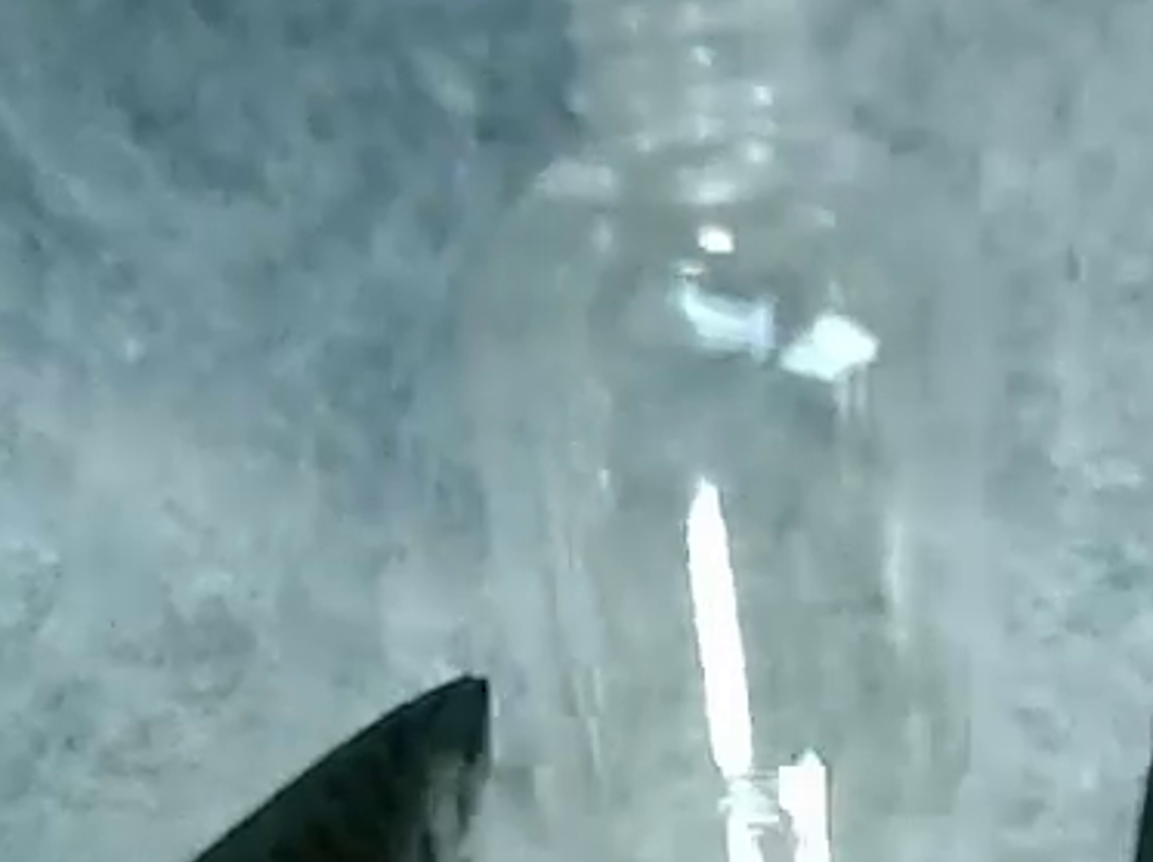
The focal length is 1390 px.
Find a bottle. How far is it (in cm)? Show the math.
Position in the image: (734, 699)
Edges: (492, 585), (939, 549)
Span in pixels = √((939 − 492)² + (585 − 549)²) = 448 px
Actual span ≈ 4.5 cm
Distance from the camera = focal length × actual span / span in pixels = 1390 × 4.5 / 448 = 14.0 cm
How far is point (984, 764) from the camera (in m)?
0.150
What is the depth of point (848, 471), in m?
0.136
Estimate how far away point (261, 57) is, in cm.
12.2
